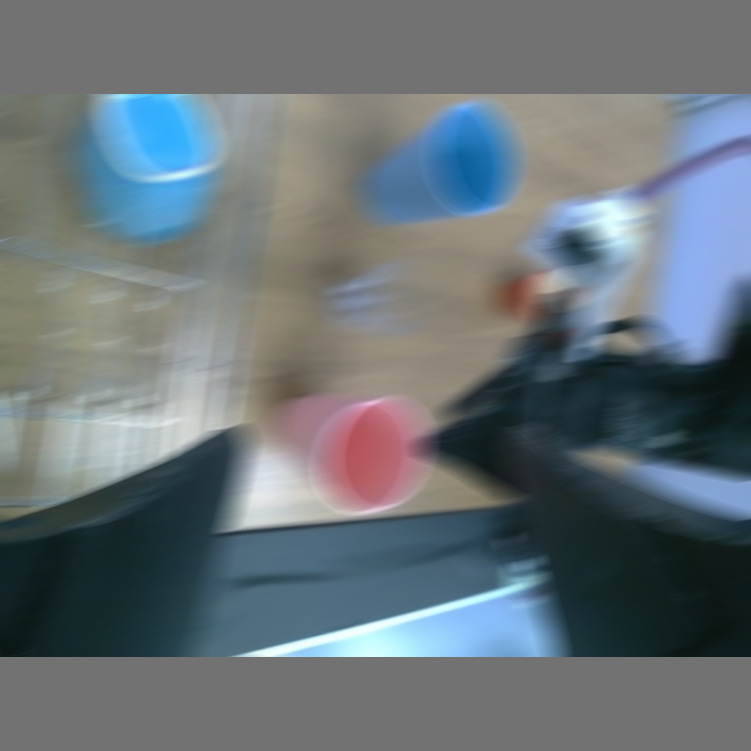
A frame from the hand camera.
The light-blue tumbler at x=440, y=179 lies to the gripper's right.
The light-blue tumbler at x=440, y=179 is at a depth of 0.361 m.
